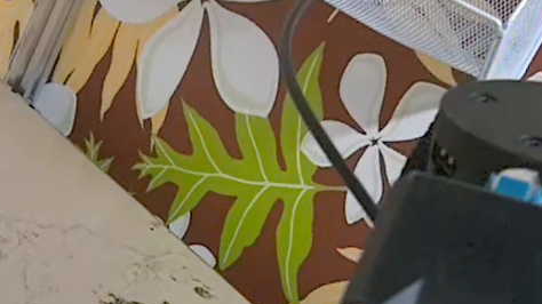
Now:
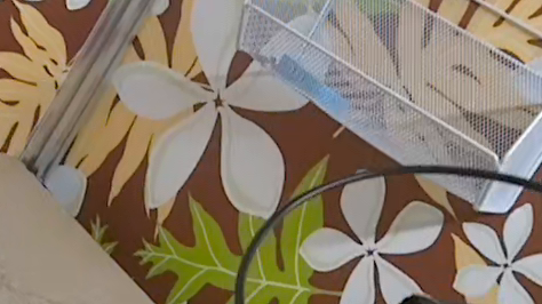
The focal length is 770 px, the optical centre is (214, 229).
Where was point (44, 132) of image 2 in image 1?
[25, 49]
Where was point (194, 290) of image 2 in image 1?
[196, 200]
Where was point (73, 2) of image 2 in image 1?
out of view
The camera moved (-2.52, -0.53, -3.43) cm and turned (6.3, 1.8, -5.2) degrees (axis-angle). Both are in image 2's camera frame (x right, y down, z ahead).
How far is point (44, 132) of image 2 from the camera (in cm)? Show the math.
In image 1: (25, 49)
Lens distortion: small, but non-square pixels can throw off triangulation
Depth: about 92.4 cm
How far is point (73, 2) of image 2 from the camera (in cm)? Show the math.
In image 1: out of view, so can't triangulate
Depth: about 84.1 cm
